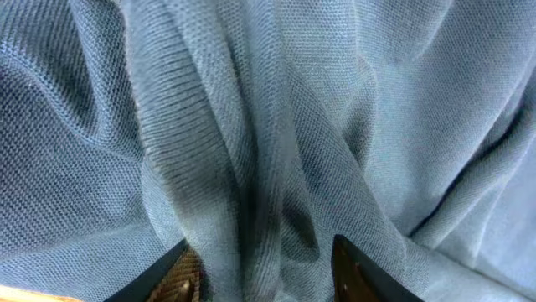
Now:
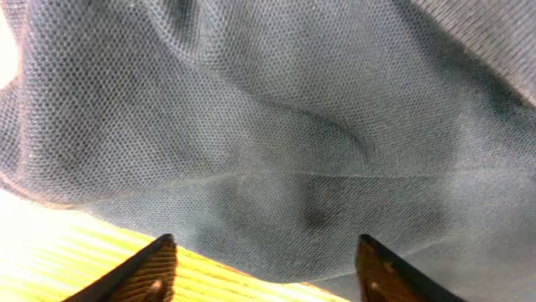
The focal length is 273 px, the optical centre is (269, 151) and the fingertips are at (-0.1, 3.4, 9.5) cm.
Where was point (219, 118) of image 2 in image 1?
[120, 176]
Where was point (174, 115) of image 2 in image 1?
[74, 176]
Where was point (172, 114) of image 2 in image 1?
[72, 175]
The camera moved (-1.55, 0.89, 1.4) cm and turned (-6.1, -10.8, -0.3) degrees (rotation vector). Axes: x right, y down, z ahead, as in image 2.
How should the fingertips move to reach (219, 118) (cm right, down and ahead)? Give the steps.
Same point in image 1: (120, 176)
Lens distortion: small
Without the rotation = (120, 176) rotated by (6.1, 10.8, 0.3) degrees = (182, 145)
Disparity in x = 182 - 219 = -37 px
Pixels from centre = 182 - 269 = -87 px
Depth = (focal length · move right - pixels from centre · move ahead) / disparity = (273 · (-1.55) - (-87) · 1.4) / (-37) = (-423.15 - (-121.8)) / (-37) = -301.35 / (-37) = 8.1 cm
Right of the camera = (x - centre x) · depth / focal length = (219 - 269) · 8.1 / 273 = -1.5 cm
Down from the camera = (y - centre y) · depth / focal length = (118 - 151) · 8.1 / 273 = -1.0 cm
Offset = (right, down, depth) - fingertips = (-1.5, -1.0, 8.1) - (-0.1, 3.4, 9.5) = (-1.4, -4.4, -1.4) cm
If I closed now, would that point be between the fingertips? no
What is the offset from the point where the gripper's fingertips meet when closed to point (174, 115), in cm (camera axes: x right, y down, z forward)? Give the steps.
Same point in image 1: (74, 176)
Lens distortion: small
Without the rotation = (74, 176) rotated by (6.1, 10.8, 0.3) degrees = (144, 145)
Disparity in x = 144 - 174 = -30 px
Pixels from centre = 144 - 269 = -125 px
Depth = (focal length · move right - pixels from centre · move ahead) / disparity = (273 · (-1.55) - (-125) · 1.4) / (-30) = (-423.15 - (-175)) / (-30) = -248.15 / (-30) = 8.3 cm
Right of the camera = (x - centre x) · depth / focal length = (174 - 269) · 8.3 / 273 = -2.9 cm
Down from the camera = (y - centre y) · depth / focal length = (115 - 151) · 8.3 / 273 = -1.1 cm
Offset = (right, down, depth) - fingertips = (-2.9, -1.1, 8.3) - (-0.1, 3.4, 9.5) = (-2.8, -4.5, -1.2) cm
If I closed now, would that point be between the fingertips? no
